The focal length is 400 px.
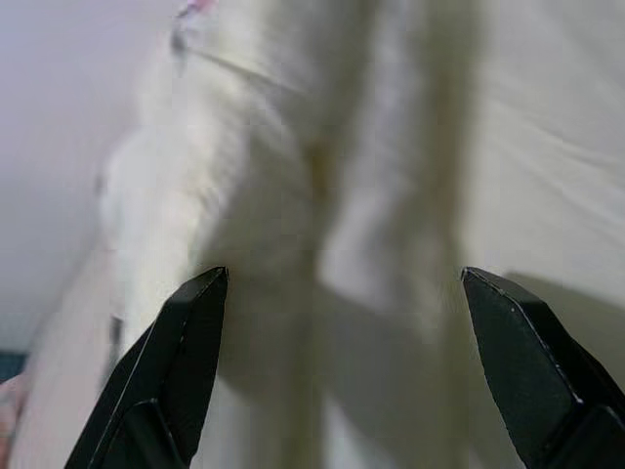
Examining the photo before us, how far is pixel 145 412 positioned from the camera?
0.218 feet

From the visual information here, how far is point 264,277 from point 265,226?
1.5 centimetres

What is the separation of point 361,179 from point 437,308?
4.9cm

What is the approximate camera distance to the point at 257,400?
102 mm

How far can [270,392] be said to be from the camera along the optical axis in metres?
0.10

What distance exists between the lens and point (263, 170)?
115 millimetres

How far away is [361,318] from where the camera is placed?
0.12 meters

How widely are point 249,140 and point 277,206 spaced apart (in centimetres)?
2.1

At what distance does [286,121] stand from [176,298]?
0.06 meters

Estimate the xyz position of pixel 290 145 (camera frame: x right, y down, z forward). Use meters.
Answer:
(-0.007, -0.026, 0.122)

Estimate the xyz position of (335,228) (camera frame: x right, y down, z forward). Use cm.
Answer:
(0.7, -0.1, 12.6)

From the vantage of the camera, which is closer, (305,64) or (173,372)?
(173,372)

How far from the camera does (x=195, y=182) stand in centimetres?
11.1

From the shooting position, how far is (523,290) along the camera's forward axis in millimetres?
91

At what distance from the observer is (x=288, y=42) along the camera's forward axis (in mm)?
128

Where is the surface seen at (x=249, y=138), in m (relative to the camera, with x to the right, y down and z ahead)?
(-0.018, -0.027, 0.114)

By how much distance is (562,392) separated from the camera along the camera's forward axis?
0.07 m

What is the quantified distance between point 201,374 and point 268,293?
3.2 cm

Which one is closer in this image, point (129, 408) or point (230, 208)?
point (129, 408)

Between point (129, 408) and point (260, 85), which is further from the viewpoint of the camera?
point (260, 85)
